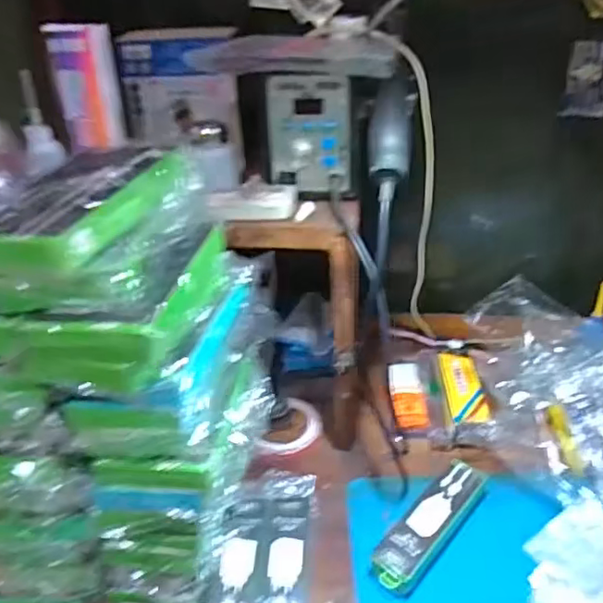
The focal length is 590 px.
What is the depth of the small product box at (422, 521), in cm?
61.2
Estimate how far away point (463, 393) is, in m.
0.746
